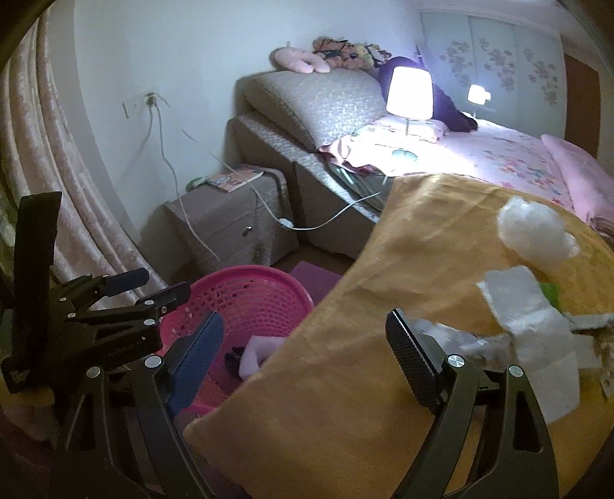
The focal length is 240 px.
(1) Checking: how far is the surface at 309,394 from my camera right now? Tell me briefly.
Solution: Roughly 5.3 inches.
(2) Which sits closer to the camera, the surface at 234,282 or the surface at 340,90, in this frame? Tell me briefly.
Solution: Should be the surface at 234,282.
(3) Tell me the depth offset from the surface at 104,228 to the surface at 294,155. Answer in a sentence.
Solution: It's 15.5 inches deeper.
(4) What's the spatial distance between the surface at 340,90 and the surface at 104,228? Tell me briefly.
Solution: Approximately 48.1 inches.
(5) From the camera's point of view, which is nearer: the surface at 127,326 or the surface at 197,163? Tell me briefly.
Solution: Should be the surface at 127,326.
(6) I need the actual distance from the surface at 197,163 to the surface at 294,155, not the on-screen one. Tell me briefly.
Solution: Roughly 18.5 inches.
